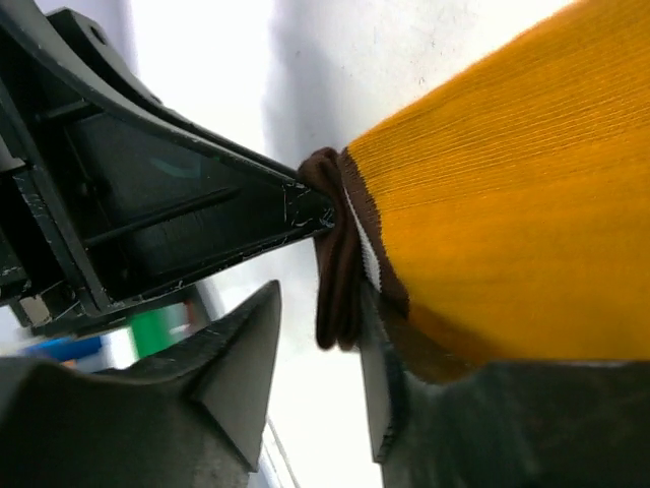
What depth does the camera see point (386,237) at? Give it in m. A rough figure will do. The distance between the camera and point (386,237) comes out to 0.12 meters.
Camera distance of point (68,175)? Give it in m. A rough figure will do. The estimated depth of point (68,175) from the camera is 0.12 meters.
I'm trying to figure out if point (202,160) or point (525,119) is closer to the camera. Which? Weighing point (202,160) against point (525,119) for camera distance, the nearer is point (525,119).
